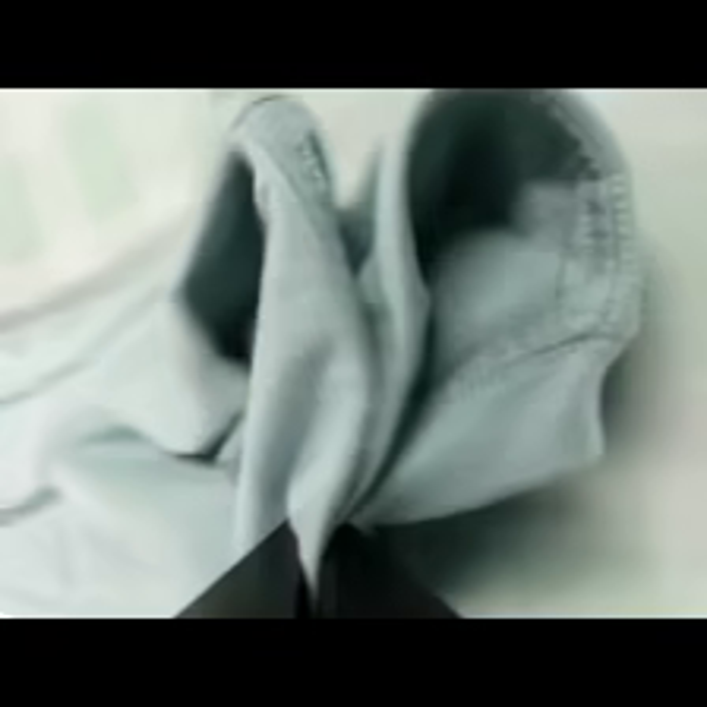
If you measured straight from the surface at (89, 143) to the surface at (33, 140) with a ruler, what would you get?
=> 4.1 centimeters
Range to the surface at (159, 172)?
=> 24.5 centimeters
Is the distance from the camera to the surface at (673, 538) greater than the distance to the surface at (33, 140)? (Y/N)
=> N
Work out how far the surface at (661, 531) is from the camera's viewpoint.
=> 16.4 centimeters
